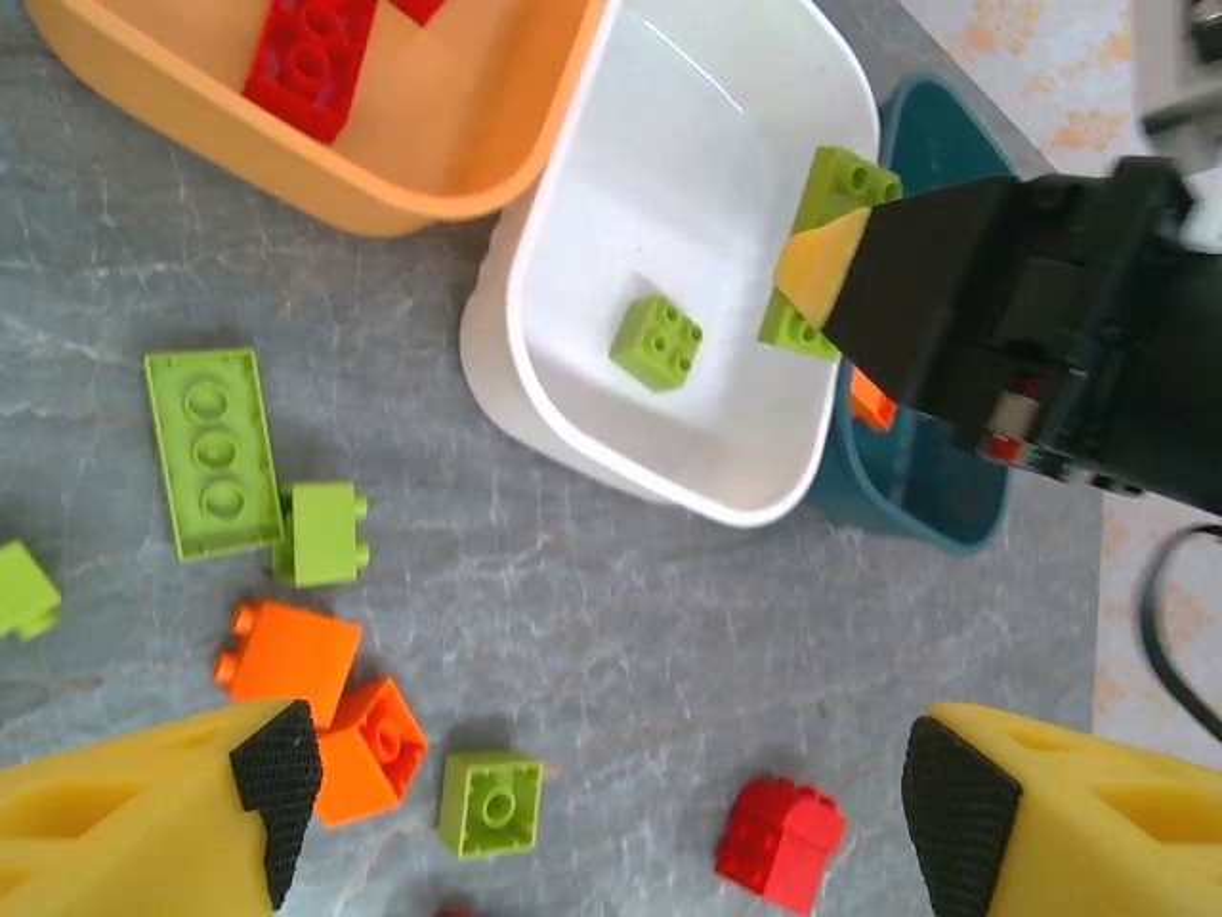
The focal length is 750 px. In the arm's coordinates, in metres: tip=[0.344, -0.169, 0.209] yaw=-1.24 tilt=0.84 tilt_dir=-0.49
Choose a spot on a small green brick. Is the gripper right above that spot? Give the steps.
Small green brick: at (655, 344)
Spot straight below the gripper: (257, 610)
Offset right in the image ≈ 0.161 m
Offset up in the image ≈ 0.104 m
Image right, in the arm's axes = (cos(yaw), sin(yaw)) = (cos(-1.24), sin(-1.24)) = (0.325, -0.946)
Image up, in the arm's axes = (-sin(yaw), cos(yaw)) = (0.946, 0.325)
Move = offset right × image right + offset up × image up = 0.161 × (0.325, -0.946) + 0.104 × (0.946, 0.325) = (0.151, -0.119) m
New position = tip + move = (0.344, -0.169) + (0.151, -0.119) = (0.495, -0.288) m
Length of the move = √(0.151² + (-0.119)²) = 0.192 m
Lined up (within 0.02 m)? 0.192 ≥ 0.02, so no
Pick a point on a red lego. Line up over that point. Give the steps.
Red lego: at (302, 77)
Spot straight below the gripper: (257, 610)
Offset right in the image ≈ 0.007 m
Offset up in the image ≈ 0.174 m
Image right, in the arm's axes = (cos(yaw), sin(yaw)) = (cos(-1.24), sin(-1.24)) = (0.325, -0.946)
Image up, in the arm's axes = (-sin(yaw), cos(yaw)) = (0.946, 0.325)
Move = offset right × image right + offset up × image up = 0.007 × (0.325, -0.946) + 0.174 × (0.946, 0.325) = (0.167, 0.050) m
New position = tip + move = (0.344, -0.169) + (0.167, 0.050) = (0.511, -0.119) m
Length of the move = √(0.167² + 0.050²) = 0.174 m
Lined up already (within 0.02 m)? 0.174 ≥ 0.02, so no
